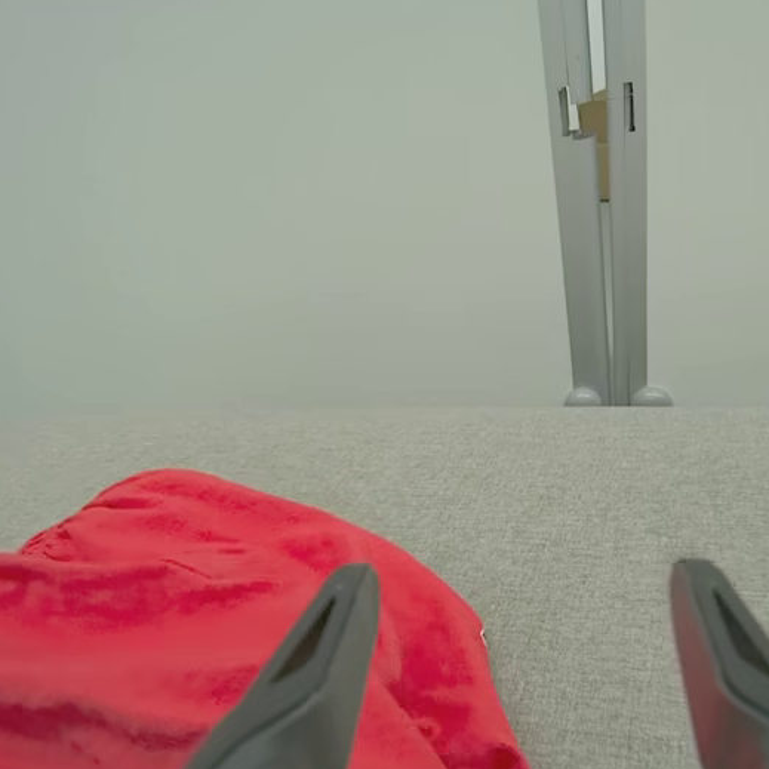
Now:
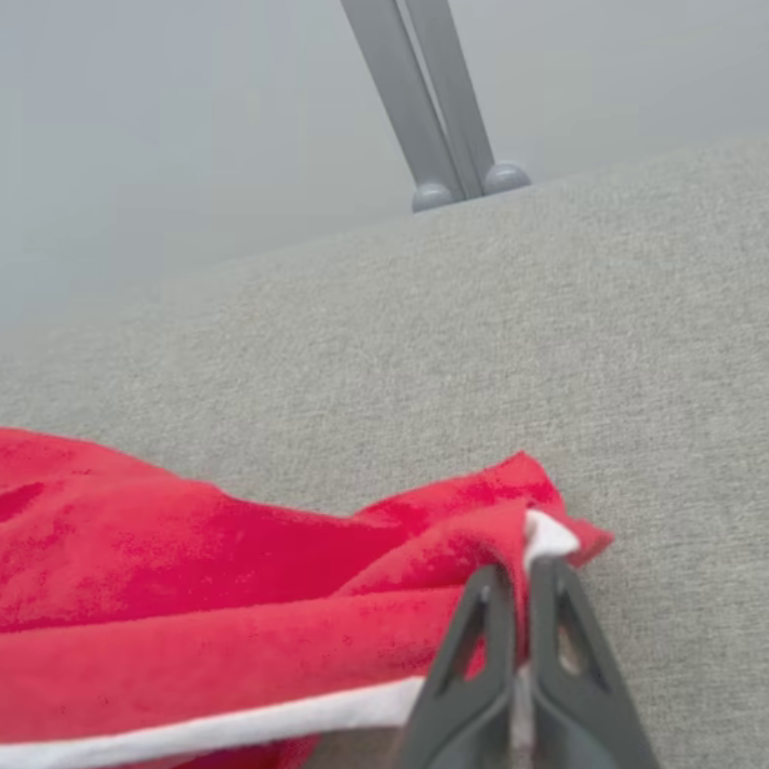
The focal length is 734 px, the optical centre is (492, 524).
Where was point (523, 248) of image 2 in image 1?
[726, 452]
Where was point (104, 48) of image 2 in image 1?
[350, 220]
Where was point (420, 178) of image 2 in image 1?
[577, 382]
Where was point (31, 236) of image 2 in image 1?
[223, 347]
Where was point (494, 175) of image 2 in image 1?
[642, 394]
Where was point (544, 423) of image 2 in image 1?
[759, 594]
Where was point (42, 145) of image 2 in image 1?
[265, 280]
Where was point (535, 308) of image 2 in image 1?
[742, 501]
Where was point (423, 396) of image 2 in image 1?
[641, 549]
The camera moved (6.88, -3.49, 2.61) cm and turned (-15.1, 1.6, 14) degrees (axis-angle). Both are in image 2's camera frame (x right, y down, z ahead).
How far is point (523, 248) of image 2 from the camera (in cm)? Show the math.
In image 1: (726, 452)
Lens distortion: small
With the camera's turn undone = (726, 452) rotated by (15.1, -1.6, -14) degrees = (670, 193)
Parallax in x = 670 - 523 = 147 px
Pixels from centre = 670 - 492 = 178 px
Depth = (focal length * move right - pixels from centre * move ahead) / parallax = (734 * 6.88 - 178 * 2.61) / 147 = (5049.92 - 464.58) / 147 = 4585.34 / 147 = 31.2 cm
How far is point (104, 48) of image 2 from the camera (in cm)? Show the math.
In image 1: (350, 220)
Lens distortion: too large to triangulate
Depth ~ 57.3 cm
